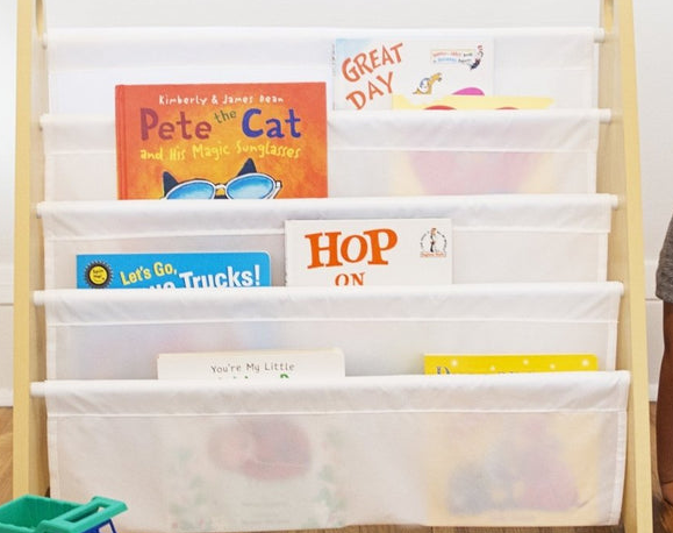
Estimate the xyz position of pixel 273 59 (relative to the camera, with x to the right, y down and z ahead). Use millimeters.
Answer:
(-70, -233, 1628)

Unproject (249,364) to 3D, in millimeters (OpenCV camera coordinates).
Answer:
(-91, 103, 1499)

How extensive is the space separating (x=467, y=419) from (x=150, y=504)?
1.15 feet

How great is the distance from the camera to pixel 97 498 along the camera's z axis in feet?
4.43

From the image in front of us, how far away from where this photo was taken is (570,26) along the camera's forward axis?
190 centimetres

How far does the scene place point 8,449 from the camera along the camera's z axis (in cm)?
192

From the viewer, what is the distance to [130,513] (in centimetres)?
153

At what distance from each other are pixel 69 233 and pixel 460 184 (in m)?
0.43

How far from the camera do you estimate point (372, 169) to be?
1568 millimetres

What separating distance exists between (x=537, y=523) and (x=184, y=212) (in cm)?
50

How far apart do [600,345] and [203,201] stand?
17.8 inches

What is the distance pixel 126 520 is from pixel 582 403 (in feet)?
1.66

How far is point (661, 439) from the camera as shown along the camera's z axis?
1650mm

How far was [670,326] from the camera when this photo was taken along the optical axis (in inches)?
63.8

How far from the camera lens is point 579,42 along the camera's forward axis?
1603 mm

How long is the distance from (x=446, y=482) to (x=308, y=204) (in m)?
0.33

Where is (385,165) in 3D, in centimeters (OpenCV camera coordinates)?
(5, -11, 157)

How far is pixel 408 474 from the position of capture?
1.50 metres
